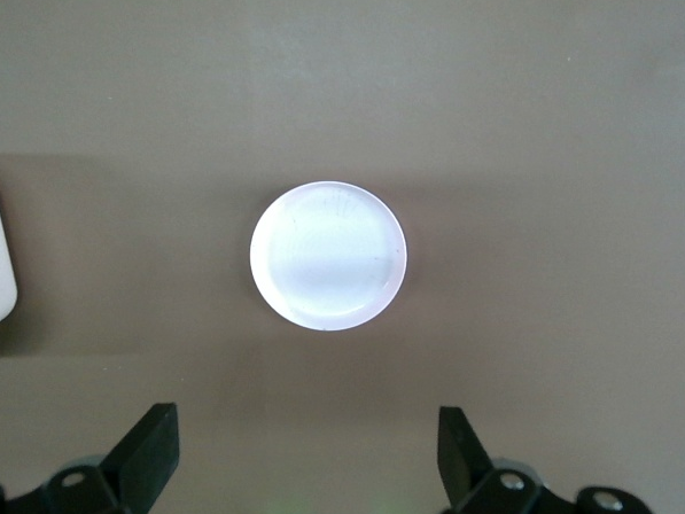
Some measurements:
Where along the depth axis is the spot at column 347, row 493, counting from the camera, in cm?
Looking through the camera, the spot at column 347, row 493 is about 64.8 centimeters away.
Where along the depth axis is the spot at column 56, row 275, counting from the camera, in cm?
Looking through the camera, the spot at column 56, row 275 is about 54.9 centimeters away.
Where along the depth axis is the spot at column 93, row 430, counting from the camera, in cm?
Looking through the camera, the spot at column 93, row 430 is about 61.5 centimeters away.
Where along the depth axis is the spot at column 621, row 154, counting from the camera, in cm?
Looking through the camera, the spot at column 621, row 154 is about 50.9 centimeters away.
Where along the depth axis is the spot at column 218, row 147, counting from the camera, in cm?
Looking through the camera, the spot at column 218, row 147 is about 50.5 centimeters away.
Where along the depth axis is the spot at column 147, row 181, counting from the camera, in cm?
Looking through the camera, the spot at column 147, row 181 is about 51.5 centimeters away.
